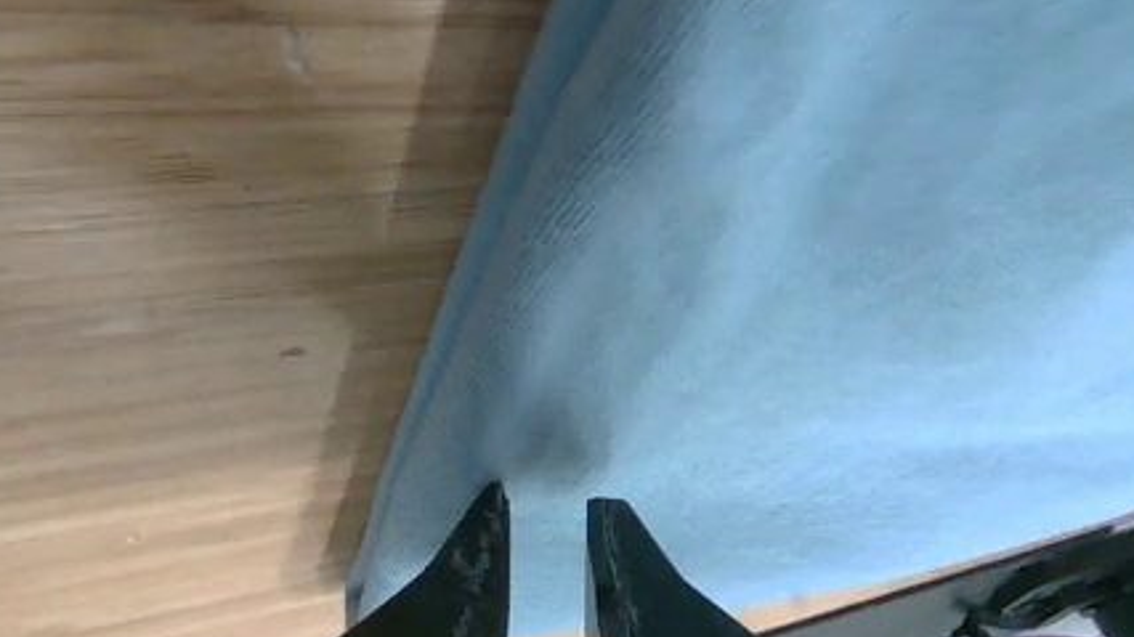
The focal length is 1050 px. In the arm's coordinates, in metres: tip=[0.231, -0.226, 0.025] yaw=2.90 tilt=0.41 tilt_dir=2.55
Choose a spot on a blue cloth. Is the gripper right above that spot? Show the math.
Blue cloth: pixel (954, 197)
Going straight down, the gripper lands at: (538, 472)
Error right in the picture ≈ 0.061 m
Error up in the picture ≈ 0.032 m
Picture right, in the arm's axes = (cos(yaw), sin(yaw)) = (cos(2.90), sin(2.90)) = (-0.971, 0.239)
Picture up, in the arm's axes = (-sin(yaw), cos(yaw)) = (-0.239, -0.971)
Move = error right × picture right + error up × picture up = 0.061 × (-0.971, 0.239) + 0.032 × (-0.239, -0.971) = (-0.067, -0.016) m
Goal = tip + move = (0.231, -0.226) + (-0.067, -0.016) = (0.164, -0.242) m
Distance to move = √((-0.067)² + (-0.016)²) = 0.069 m
Lined up (within 0.02 m)? 0.069 ≥ 0.02, so no
